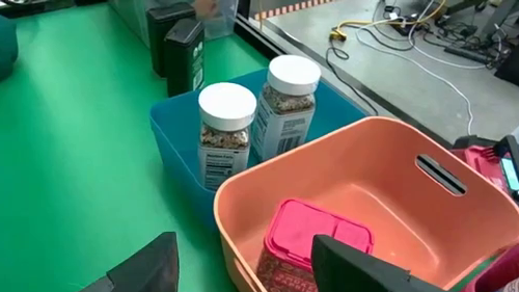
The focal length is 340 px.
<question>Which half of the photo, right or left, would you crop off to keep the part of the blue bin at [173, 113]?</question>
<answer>Right</answer>
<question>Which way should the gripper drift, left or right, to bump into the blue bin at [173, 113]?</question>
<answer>Left</answer>
